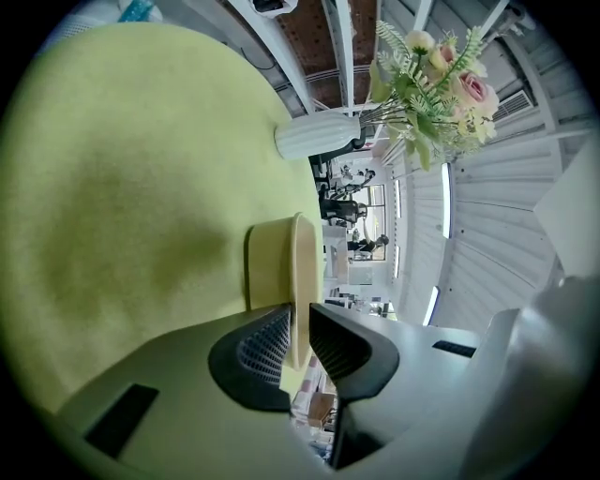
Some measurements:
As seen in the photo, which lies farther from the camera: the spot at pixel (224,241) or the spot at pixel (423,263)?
spot at pixel (423,263)

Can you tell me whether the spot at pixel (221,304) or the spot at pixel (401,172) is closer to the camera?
spot at pixel (221,304)

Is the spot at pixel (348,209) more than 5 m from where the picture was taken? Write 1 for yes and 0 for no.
0

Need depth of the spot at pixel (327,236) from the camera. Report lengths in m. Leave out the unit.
1.78

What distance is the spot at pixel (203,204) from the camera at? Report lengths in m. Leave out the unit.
0.10

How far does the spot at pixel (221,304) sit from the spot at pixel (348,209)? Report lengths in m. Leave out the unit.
2.46

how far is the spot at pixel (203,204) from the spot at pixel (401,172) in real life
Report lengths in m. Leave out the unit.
5.64

